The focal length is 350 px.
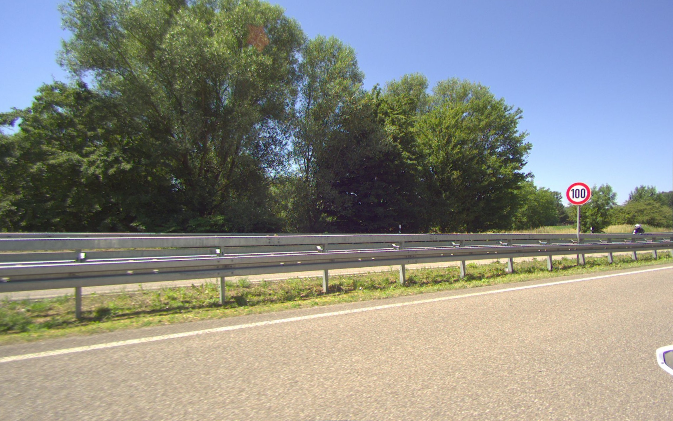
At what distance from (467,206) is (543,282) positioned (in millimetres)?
29080

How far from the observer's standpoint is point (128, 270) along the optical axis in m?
4.96

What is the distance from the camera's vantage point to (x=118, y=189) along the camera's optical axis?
18.9m

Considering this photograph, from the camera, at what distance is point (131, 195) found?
18.3m

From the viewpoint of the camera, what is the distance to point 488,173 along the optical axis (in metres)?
32.0

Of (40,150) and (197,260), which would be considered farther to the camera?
(40,150)

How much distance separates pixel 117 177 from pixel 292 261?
19961 mm

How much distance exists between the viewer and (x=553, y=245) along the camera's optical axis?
10711mm

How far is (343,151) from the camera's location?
91.3 feet

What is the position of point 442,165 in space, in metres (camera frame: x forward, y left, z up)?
(30.85, -9.28, 4.10)

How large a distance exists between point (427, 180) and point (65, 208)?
26.3 m

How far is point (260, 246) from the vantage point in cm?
656

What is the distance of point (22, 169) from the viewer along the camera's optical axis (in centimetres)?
2006

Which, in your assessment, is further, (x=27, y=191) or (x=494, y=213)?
(x=494, y=213)

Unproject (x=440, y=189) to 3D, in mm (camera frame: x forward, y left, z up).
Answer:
(34541, -10159, 2288)

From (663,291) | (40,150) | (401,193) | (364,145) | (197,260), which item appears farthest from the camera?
(401,193)

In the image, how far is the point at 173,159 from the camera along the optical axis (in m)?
23.6

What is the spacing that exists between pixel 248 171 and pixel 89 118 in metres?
9.62

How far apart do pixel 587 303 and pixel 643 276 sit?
4570mm

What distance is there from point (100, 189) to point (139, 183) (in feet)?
6.60

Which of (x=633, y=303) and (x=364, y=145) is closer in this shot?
(x=633, y=303)

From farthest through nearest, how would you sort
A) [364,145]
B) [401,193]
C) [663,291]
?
[401,193] → [364,145] → [663,291]

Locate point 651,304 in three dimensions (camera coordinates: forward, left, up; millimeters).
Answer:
(5969, -5394, -1513)
